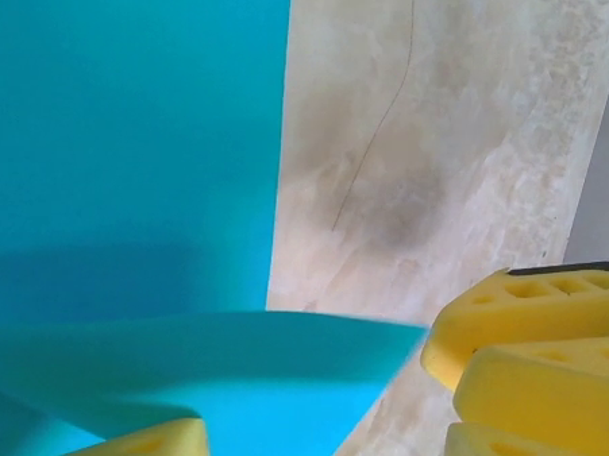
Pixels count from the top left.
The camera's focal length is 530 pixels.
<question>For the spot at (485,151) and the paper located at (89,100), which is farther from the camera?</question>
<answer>spot at (485,151)</answer>
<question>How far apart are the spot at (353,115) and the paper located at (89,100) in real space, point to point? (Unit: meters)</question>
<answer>0.078</answer>
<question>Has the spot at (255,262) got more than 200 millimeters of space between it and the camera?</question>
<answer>No.</answer>
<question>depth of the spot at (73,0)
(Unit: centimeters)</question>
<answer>8.0</answer>
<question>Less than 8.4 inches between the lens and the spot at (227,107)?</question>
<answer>Yes.</answer>
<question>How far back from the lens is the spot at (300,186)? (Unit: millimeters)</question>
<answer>136</answer>
